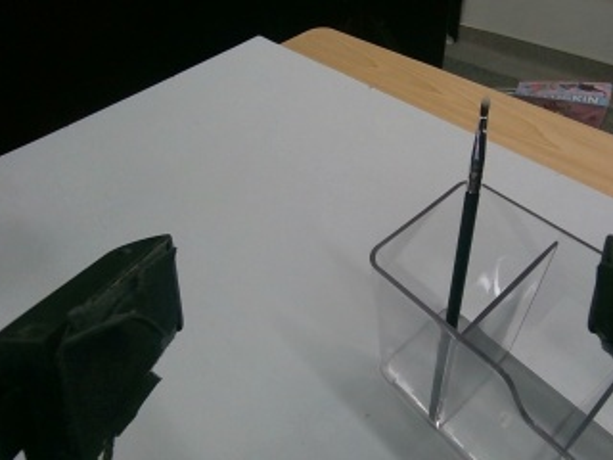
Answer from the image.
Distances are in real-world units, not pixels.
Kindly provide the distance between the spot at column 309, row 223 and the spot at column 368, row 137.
4.3 inches

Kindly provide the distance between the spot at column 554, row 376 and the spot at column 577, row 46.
65.3 inches

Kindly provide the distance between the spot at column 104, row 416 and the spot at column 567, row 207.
12.0 inches

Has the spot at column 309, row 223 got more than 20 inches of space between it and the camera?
no

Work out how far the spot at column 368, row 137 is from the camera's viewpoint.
14.4 inches

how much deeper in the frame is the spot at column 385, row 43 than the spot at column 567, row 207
44.5 inches

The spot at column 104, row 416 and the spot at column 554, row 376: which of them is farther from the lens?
the spot at column 554, row 376

